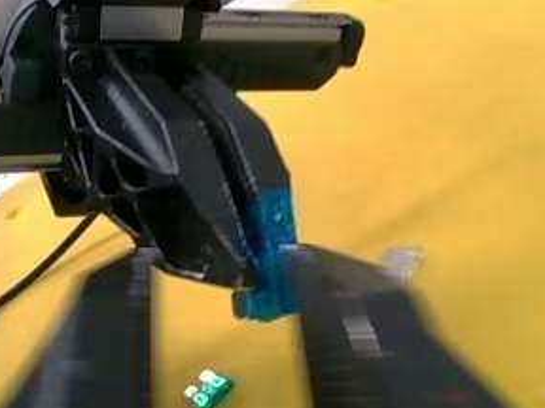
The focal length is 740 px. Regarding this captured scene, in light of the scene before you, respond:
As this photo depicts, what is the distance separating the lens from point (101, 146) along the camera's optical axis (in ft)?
0.488

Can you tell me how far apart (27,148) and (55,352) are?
106 mm

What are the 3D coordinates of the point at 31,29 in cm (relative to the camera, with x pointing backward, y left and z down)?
(-17.3, 5.8, -4.2)

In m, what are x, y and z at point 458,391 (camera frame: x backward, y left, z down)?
(-0.071, -0.017, 0.017)

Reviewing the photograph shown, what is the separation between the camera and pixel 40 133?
169 millimetres

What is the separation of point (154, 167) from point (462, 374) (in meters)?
0.070

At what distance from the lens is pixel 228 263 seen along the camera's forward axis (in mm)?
114

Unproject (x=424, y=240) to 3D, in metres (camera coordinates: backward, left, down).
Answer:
(-0.357, -0.069, 0.017)

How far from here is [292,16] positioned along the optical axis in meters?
0.204

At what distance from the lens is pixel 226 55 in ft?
0.615

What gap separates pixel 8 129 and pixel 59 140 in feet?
0.041

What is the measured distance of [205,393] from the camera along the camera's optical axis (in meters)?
0.325

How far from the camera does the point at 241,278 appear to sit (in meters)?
0.112

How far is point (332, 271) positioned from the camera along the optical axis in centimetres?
8.7

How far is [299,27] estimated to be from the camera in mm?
198

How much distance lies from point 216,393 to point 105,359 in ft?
0.856
